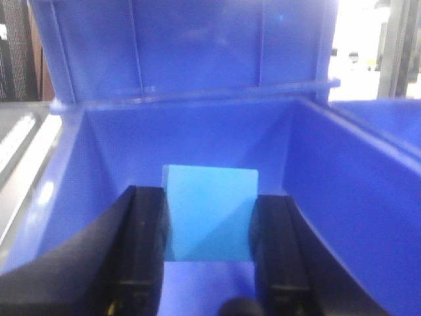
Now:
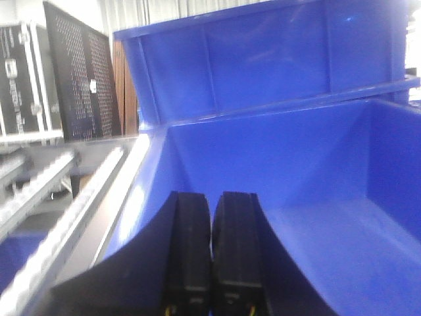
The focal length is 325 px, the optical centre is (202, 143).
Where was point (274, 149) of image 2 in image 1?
[200, 139]
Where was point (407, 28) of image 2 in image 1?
[336, 26]
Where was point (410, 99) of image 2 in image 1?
[330, 99]
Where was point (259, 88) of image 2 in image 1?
[189, 74]
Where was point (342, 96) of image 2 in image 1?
[269, 90]
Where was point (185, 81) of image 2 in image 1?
[107, 57]
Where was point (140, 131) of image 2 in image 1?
[52, 111]
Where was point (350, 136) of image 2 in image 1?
[273, 131]
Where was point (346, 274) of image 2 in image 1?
hidden
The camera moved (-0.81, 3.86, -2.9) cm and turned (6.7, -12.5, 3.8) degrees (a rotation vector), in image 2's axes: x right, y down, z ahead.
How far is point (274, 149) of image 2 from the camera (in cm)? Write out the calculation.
In image 1: (200, 139)
Lens distortion: small
Corrected for the turn = (200, 139) rotated by (-6.7, 12.5, -3.8) degrees = (273, 175)
Disparity in y = 175 - 149 = 26 px
Pixels from centre = 175 - 143 = 32 px
Depth = (focal length × move down - pixels from centre × move ahead) / disparity = (325 × 3.86 - 32 × (-2.9)) / 26 = (1254.5 - (-92.8)) / 26 = 1347.3 / 26 = 51.8 cm
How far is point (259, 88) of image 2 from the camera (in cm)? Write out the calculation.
In image 1: (189, 74)
Lens distortion: small
Corrected for the turn = (189, 74) rotated by (-6.7, 12.5, -3.8) degrees = (257, 111)
Disparity in y = 111 - 88 = 23 px
Pixels from centre = 111 - 143 = -32 px
Depth = (focal length × move down - pixels from centre × move ahead) / disparity = (325 × 3.86 - (-32) × (-2.9)) / 23 = (1254.5 - 92.8) / 23 = 1161.7 / 23 = 50.5 cm
